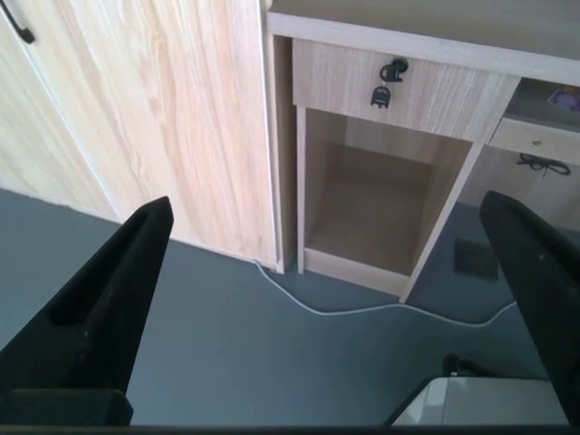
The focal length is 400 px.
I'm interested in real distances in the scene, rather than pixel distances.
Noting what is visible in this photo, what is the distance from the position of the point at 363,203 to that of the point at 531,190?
47.6cm

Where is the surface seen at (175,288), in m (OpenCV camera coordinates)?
(-0.269, 0.167, 0.923)

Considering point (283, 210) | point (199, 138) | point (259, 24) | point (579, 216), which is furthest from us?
point (579, 216)

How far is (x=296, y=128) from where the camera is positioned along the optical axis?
2.126 feet

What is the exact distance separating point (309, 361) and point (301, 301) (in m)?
0.14

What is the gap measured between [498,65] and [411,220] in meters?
0.52

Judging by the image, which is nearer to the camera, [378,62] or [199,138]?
[378,62]

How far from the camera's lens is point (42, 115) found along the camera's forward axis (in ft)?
2.34

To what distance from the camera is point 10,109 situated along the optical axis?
0.74m

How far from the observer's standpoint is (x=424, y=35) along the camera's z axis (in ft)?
1.47

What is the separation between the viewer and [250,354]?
2.740ft

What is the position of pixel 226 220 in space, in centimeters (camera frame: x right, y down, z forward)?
(-12.9, 0.6, 80.0)

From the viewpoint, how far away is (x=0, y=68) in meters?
0.66

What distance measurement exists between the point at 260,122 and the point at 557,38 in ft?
1.24

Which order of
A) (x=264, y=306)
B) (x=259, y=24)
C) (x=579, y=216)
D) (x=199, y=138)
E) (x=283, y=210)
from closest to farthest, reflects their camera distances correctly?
(x=259, y=24)
(x=199, y=138)
(x=283, y=210)
(x=264, y=306)
(x=579, y=216)

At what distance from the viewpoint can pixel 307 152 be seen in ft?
2.17

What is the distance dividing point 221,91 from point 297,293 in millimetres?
524

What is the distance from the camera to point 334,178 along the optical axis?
997 mm

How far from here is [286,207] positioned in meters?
0.76

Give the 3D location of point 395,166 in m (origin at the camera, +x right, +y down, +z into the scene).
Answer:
(0.275, -0.134, 1.033)

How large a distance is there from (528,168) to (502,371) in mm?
507

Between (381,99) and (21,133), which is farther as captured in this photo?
(21,133)

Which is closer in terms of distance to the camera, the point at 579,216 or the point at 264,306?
the point at 264,306
